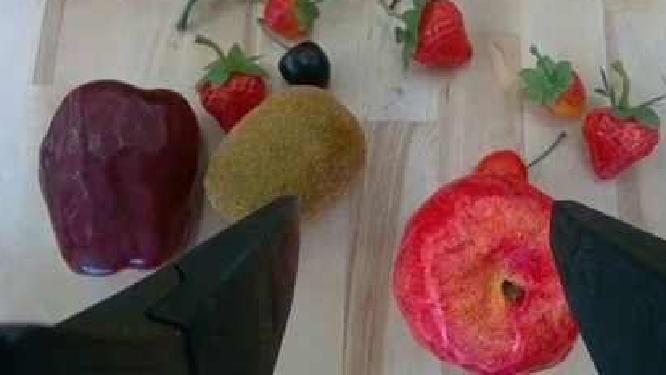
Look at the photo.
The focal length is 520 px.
- Side of the magenta-red fruit at (x=485, y=269) with respect to the end effector: left or right?
- Right.
- How far to go forward till I'm level with the magenta-red fruit at (x=485, y=269), in cm?
- 6 cm.
